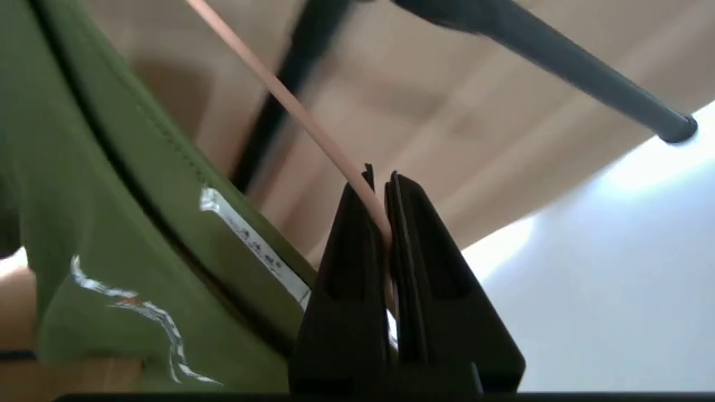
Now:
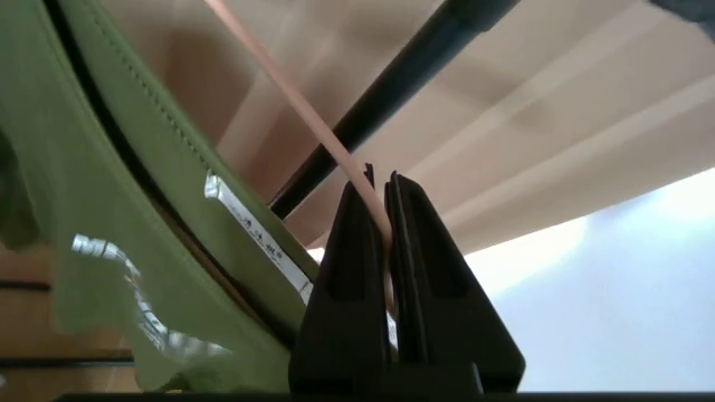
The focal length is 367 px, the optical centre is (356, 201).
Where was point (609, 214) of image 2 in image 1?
[558, 208]
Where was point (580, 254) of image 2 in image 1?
[539, 248]
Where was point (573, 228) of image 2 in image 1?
[530, 225]
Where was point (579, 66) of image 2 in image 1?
[495, 76]
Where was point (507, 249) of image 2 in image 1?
[475, 254]
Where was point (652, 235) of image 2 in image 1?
[598, 221]
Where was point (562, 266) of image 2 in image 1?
[525, 262]
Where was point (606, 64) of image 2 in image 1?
[518, 72]
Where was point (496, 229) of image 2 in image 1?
[461, 236]
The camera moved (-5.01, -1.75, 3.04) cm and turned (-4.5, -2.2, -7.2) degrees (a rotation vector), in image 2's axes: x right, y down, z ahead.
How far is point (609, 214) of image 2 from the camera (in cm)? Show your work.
Match in image 1: (558, 208)
Lens distortion: small
Without the rotation = (558, 208) rotated by (4.5, 2.2, 7.2) degrees = (576, 206)
Parallax in x = 576 - 609 = -33 px
Pixels from centre = 576 - 356 = 220 px
Depth = (focal length * move right - pixels from centre * move ahead) / parallax = (367 * (-5.01) - 220 * 3.04) / (-33) = (-1838.67 - 668.8) / (-33) = -2507.47 / (-33) = 76.0 cm
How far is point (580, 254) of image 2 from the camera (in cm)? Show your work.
Match in image 1: (539, 248)
Lens distortion: small
Without the rotation = (539, 248) rotated by (4.5, 2.2, 7.2) degrees = (549, 243)
Parallax in x = 549 - 580 = -31 px
Pixels from centre = 549 - 356 = 193 px
Depth = (focal length * move right - pixels from centre * move ahead) / parallax = (367 * (-5.01) - 193 * 3.04) / (-31) = (-1838.67 - 586.72) / (-31) = -2425.39 / (-31) = 78.2 cm
